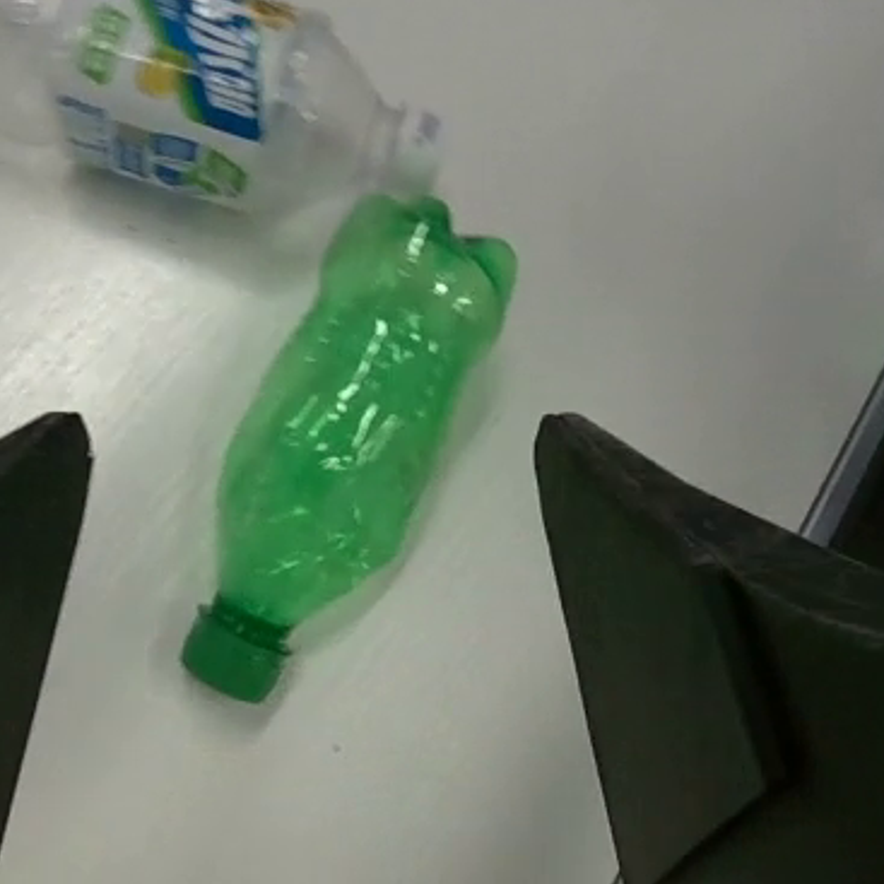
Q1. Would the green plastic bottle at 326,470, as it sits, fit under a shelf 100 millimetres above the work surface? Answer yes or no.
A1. yes

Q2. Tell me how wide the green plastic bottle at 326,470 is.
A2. About 58 millimetres across.

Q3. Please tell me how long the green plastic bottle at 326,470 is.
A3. Somewhere around 151 millimetres.

